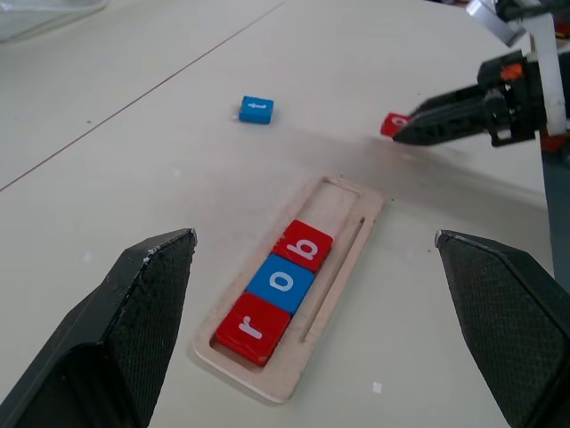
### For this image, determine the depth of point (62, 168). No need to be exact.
26 centimetres

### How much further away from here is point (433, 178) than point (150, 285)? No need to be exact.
22 centimetres

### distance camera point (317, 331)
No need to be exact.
19 centimetres

